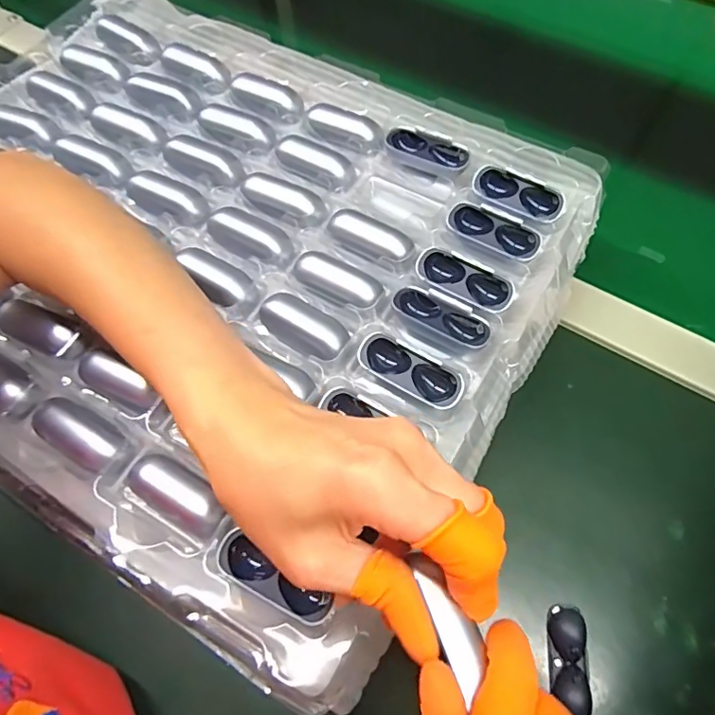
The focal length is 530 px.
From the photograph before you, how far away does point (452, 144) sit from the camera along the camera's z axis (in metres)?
0.357

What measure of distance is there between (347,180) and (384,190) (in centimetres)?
2.7

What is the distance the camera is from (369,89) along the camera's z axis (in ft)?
1.271

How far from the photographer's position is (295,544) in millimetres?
178

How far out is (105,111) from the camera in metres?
0.403

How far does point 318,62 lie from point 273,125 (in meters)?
0.060

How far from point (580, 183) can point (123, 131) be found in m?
0.318

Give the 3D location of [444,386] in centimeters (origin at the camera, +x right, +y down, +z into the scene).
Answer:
(4.9, 1.6, 28.8)

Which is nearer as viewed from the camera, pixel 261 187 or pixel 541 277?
pixel 541 277

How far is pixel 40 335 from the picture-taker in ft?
1.067

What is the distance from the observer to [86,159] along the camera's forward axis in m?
0.382

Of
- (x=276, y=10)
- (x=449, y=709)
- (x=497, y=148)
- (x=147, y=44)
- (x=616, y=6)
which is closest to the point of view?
(x=449, y=709)

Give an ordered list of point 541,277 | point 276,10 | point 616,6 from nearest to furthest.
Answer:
point 541,277
point 616,6
point 276,10

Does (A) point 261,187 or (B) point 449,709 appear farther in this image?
(A) point 261,187

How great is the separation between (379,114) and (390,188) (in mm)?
61

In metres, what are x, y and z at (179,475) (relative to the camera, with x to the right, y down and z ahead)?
(-0.091, 0.061, 0.282)

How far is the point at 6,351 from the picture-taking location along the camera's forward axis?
13.12 inches

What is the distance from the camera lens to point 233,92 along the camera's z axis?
1.335 feet

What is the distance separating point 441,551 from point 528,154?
283 mm

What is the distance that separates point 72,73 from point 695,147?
590 mm

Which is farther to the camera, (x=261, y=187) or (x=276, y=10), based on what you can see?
(x=276, y=10)

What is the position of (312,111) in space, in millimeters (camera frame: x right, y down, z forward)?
(-30, -178, 389)

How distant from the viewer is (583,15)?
59.3 cm
